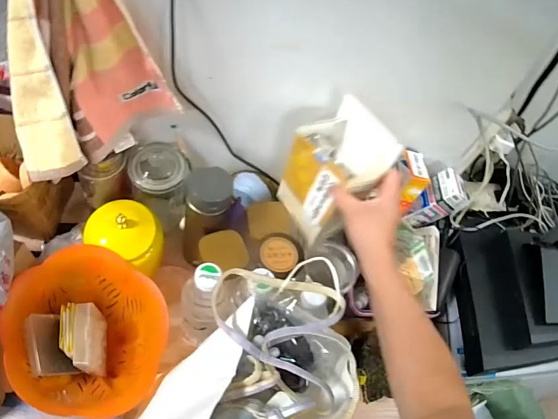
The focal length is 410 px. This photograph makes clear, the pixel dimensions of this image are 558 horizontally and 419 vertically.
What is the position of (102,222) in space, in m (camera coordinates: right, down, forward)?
(-0.270, 0.019, 0.587)

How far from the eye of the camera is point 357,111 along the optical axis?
504 mm

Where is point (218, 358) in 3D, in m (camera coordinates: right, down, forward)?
(-0.065, 0.164, 0.426)

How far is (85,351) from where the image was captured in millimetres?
486

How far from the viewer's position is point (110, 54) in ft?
1.525

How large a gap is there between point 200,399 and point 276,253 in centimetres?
24.6

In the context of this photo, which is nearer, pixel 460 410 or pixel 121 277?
pixel 460 410

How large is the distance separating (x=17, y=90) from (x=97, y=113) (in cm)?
11.9

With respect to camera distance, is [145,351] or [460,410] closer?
[460,410]

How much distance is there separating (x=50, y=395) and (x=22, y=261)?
0.217 meters

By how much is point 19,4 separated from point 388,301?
0.542 metres

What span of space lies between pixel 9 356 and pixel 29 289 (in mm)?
108

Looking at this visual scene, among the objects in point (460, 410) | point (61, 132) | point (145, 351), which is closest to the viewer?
point (460, 410)

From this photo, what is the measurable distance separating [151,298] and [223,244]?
0.129 m

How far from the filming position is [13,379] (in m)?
0.417

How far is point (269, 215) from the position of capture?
61.8 centimetres

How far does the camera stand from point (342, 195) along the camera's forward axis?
1.630 feet

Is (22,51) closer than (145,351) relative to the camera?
Yes

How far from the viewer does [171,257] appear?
0.686m

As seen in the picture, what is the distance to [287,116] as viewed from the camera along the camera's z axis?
60.7cm

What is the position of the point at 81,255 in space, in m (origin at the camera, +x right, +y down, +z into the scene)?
(-0.296, 0.070, 0.561)

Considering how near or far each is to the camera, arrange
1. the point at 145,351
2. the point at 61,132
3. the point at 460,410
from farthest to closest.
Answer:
the point at 145,351 → the point at 61,132 → the point at 460,410

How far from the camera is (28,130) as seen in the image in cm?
47.0
